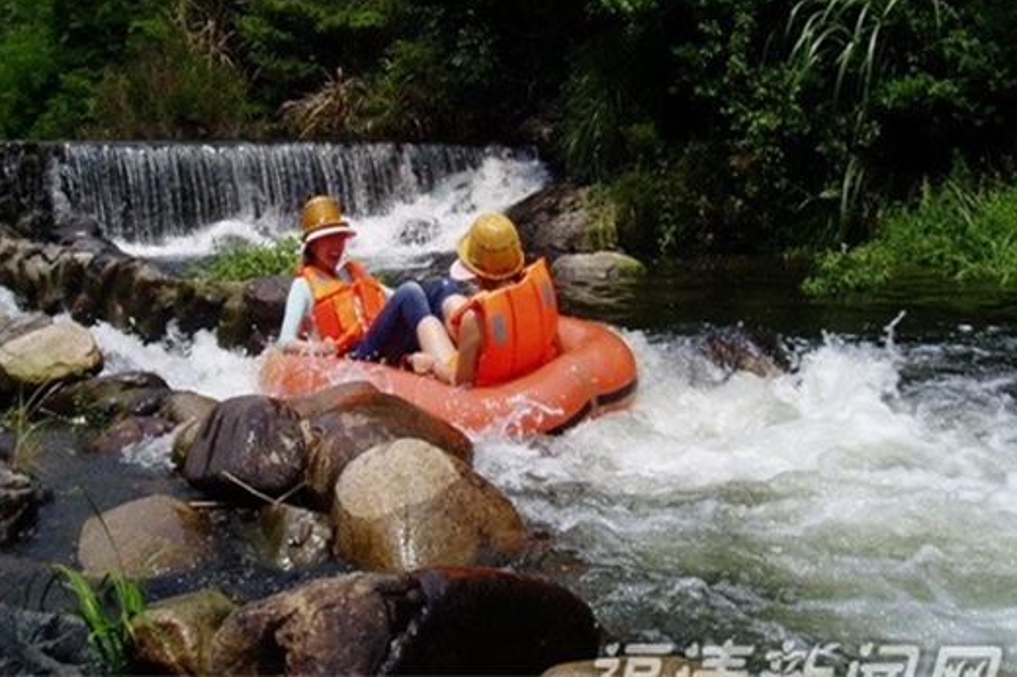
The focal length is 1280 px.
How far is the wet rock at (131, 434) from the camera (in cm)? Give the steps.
Edges: (92, 446), (162, 419)
Actual span ≈ 33.0 cm
Span in pixels = sqrt((162 - 92)^2 + (446 - 419)^2) = 75 px
Distance = focal length * actual span / span in pixels = 1280 * 33.0 / 75 = 563.2 cm
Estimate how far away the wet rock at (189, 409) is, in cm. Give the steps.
Edges: (162, 405), (216, 405)
Actual span ≈ 24.8 cm
Span in pixels = 216 - 162 = 54 px
Distance = focal length * actual span / span in pixels = 1280 * 24.8 / 54 = 587.9 cm
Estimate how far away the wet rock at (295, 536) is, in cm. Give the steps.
Edges: (259, 532), (332, 532)
Actual span ≈ 25.0 cm
Span in pixels = 332 - 259 = 73 px
Distance = focal length * actual span / span in pixels = 1280 * 25.0 / 73 = 438.4 cm
